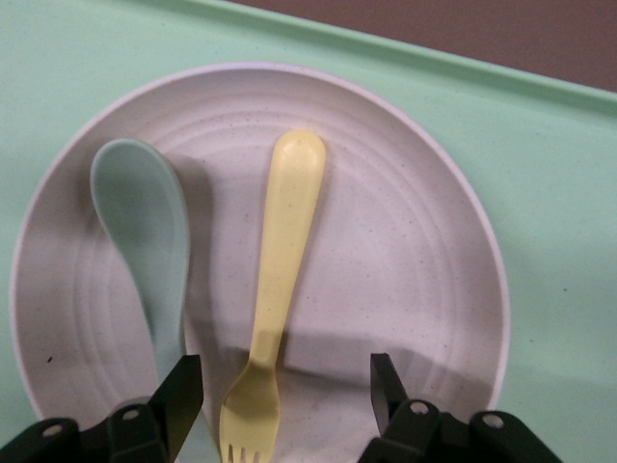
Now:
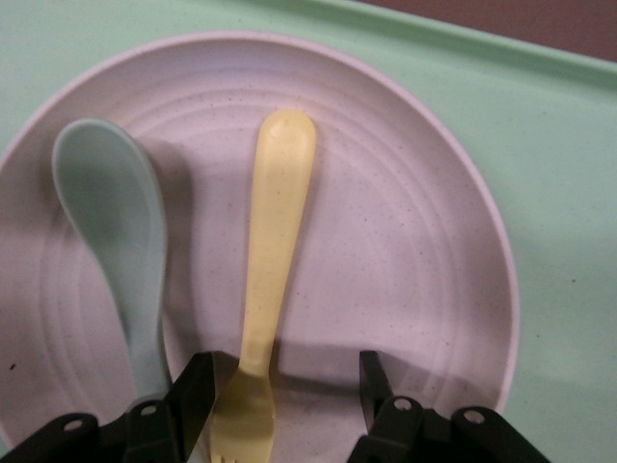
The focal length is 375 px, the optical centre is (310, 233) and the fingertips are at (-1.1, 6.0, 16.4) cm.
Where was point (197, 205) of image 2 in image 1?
[216, 215]
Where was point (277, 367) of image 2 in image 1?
[284, 363]
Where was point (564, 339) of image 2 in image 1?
[556, 343]
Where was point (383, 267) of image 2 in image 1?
[386, 274]
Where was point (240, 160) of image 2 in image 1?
[256, 175]
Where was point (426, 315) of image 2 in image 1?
[426, 320]
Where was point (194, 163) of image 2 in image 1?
[214, 177]
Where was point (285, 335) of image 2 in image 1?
[293, 334]
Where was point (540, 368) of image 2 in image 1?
[533, 371]
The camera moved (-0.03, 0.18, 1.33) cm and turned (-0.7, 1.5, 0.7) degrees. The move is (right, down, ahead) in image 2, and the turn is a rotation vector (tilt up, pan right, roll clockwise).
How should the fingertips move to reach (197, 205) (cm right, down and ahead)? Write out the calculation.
Match in image 1: (216, 215)
Lens distortion: small
Corrected for the turn = (216, 215) rotated by (0.7, -1.5, -0.7) degrees = (205, 211)
Shift in x = 205 - 197 = 8 px, too small to triangulate
Depth by eye: about 14.7 cm
Right of the camera = (x - centre x) * depth / focal length = (197 - 310) * 14.7 / 375 = -4.4 cm
Down from the camera = (y - centre y) * depth / focal length = (205 - 233) * 14.7 / 375 = -1.1 cm
From the fingertips = (right, down, depth) - fingertips = (-4.4, -1.1, 14.7) - (-1.1, 6.0, 16.4) = (-3.3, -7.1, -1.7) cm
Between the fingers? no
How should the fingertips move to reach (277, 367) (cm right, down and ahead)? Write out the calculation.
Match in image 1: (284, 363)
Lens distortion: small
Corrected for the turn = (284, 363) rotated by (0.7, -1.5, -0.7) degrees = (276, 359)
Shift in y = 359 - 367 = -8 px, too small to triangulate
Depth by eye: about 15.1 cm
Right of the camera = (x - centre x) * depth / focal length = (277 - 310) * 15.1 / 375 = -1.3 cm
Down from the camera = (y - centre y) * depth / focal length = (367 - 233) * 15.1 / 375 = 5.4 cm
From the fingertips = (right, down, depth) - fingertips = (-1.3, 5.4, 15.1) - (-1.1, 6.0, 16.4) = (-0.2, -0.6, -1.3) cm
Between the fingers? yes
